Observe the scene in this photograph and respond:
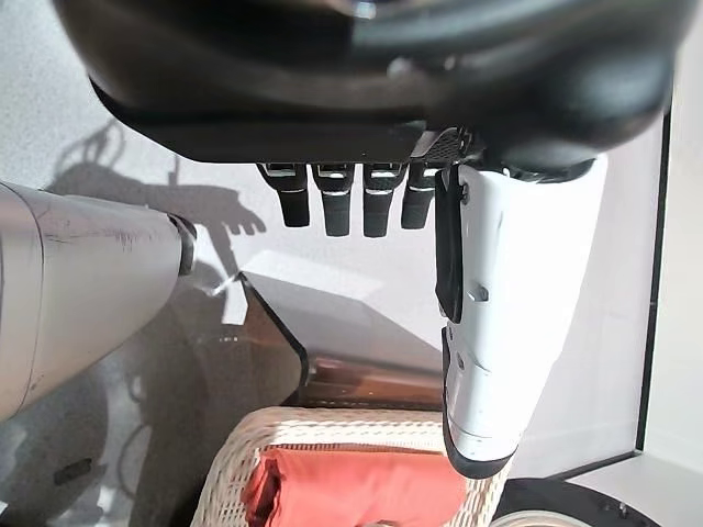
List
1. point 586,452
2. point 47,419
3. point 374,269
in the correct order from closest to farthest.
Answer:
point 47,419 < point 374,269 < point 586,452

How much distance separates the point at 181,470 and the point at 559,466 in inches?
45.33

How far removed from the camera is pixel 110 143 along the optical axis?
54.5 cm

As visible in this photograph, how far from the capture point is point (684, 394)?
1246mm

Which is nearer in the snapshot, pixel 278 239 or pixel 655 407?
pixel 278 239

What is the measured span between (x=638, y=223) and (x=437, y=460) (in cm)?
141.6

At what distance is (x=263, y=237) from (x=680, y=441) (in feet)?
5.231

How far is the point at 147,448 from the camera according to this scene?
1.823 feet

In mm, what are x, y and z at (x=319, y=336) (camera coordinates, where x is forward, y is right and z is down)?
(400, -47, 88)

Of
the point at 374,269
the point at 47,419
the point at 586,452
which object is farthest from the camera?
the point at 586,452

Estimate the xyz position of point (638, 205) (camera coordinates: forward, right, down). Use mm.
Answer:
(1335, 1046, -200)

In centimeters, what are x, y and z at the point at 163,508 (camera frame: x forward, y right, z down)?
(56.0, -31.1, 39.4)

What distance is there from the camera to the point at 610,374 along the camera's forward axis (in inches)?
50.41

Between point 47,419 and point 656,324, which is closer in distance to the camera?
point 47,419

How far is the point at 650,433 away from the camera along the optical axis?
4.342 feet

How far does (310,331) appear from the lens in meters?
0.416

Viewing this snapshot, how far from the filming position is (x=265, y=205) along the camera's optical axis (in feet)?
2.156

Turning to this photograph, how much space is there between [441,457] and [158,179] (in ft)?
1.863

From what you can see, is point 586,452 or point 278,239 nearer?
point 278,239

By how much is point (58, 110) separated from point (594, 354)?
1546 mm

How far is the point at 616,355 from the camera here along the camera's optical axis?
129.6 centimetres

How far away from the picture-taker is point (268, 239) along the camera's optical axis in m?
0.662

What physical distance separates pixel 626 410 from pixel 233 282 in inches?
59.40
